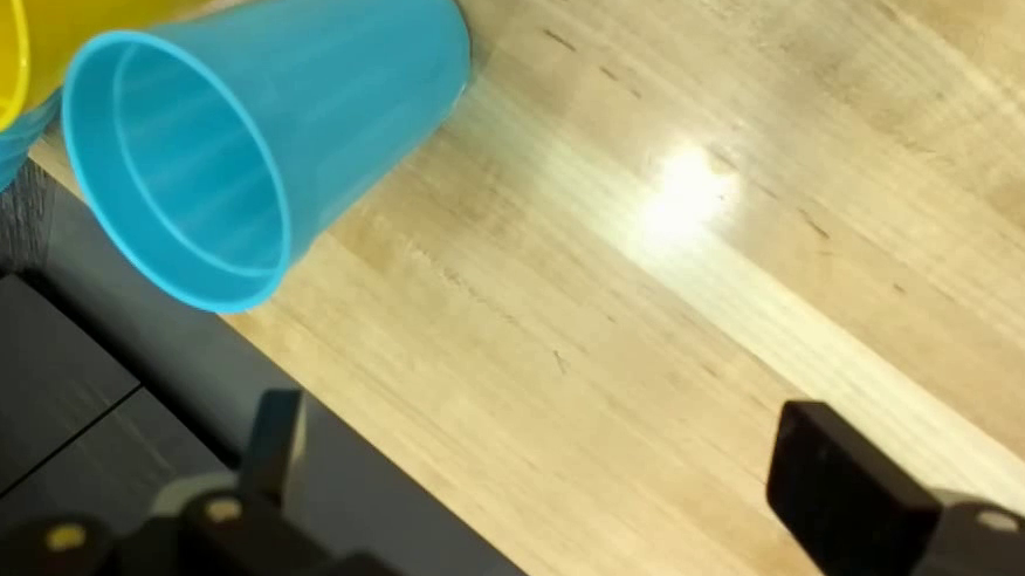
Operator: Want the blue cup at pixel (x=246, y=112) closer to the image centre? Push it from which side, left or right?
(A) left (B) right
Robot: (A) left
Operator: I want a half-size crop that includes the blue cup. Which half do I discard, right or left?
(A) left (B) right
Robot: (B) right
